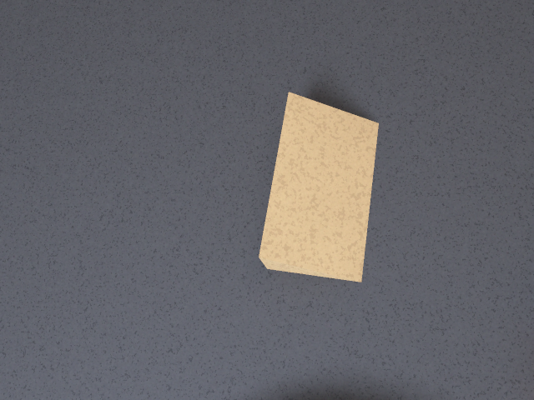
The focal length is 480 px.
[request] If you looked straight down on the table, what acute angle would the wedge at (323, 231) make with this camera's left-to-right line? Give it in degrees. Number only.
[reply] 80
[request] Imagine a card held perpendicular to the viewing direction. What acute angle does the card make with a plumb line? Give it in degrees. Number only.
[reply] 68
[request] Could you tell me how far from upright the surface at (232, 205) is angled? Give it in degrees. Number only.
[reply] 90
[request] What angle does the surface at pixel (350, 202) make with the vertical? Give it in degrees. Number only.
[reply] 61
